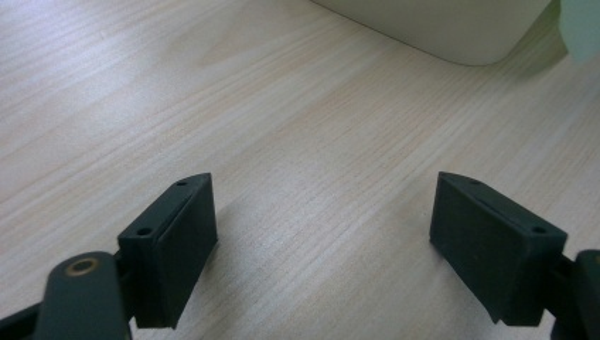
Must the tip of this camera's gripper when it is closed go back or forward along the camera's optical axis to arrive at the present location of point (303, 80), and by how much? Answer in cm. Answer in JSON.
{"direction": "forward", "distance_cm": 3.1}

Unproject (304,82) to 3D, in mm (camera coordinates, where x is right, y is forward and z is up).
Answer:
(2, 144, 41)

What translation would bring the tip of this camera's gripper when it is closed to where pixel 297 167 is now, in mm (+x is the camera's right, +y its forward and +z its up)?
(-10, 8, 8)

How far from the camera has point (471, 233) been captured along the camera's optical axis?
2.98 inches

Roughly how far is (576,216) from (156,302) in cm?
14.0

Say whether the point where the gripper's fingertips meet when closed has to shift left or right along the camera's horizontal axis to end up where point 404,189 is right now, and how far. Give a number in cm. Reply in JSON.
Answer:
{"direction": "right", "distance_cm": 3.0}

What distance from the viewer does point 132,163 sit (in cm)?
12.1

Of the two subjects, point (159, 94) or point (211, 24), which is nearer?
point (159, 94)

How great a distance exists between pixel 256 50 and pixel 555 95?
0.468 ft

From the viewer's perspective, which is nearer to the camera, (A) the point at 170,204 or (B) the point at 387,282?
(A) the point at 170,204

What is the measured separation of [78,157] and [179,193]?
7.3cm

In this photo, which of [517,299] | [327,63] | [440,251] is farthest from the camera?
[327,63]

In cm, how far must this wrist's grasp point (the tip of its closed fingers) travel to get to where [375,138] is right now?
3.4

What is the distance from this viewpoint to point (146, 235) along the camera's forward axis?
6.1 centimetres

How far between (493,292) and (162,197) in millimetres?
81

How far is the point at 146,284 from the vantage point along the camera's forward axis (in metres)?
0.063

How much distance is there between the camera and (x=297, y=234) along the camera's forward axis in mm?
108

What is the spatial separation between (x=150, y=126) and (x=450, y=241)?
0.396 feet

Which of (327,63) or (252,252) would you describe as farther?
(327,63)

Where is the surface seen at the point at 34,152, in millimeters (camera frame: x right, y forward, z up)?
(-107, 123, 7)

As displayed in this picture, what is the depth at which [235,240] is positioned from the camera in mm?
107

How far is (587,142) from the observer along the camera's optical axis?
0.128m

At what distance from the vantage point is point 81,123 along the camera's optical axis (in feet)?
0.427

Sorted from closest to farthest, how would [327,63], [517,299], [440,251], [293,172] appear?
[517,299]
[440,251]
[293,172]
[327,63]

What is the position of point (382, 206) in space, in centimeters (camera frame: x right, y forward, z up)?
(3.0, 11.3, -1.3)

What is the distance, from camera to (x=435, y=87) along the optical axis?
0.143m

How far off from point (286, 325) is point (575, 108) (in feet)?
0.506
